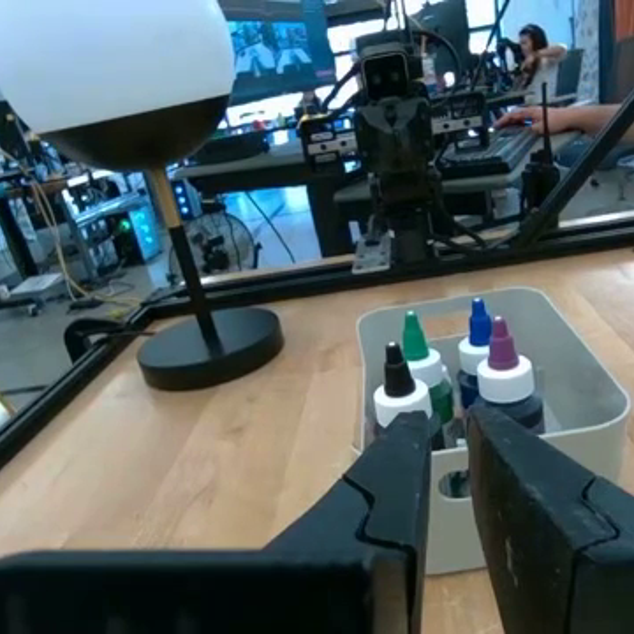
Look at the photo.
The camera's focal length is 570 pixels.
How much farther forward along the gripper's axis is the small bottle at [508, 384] than the fingertips? Measure in inches. Approx. 6.2 inches
Is the small bottle at [508, 384] to your left, gripper-wise? No
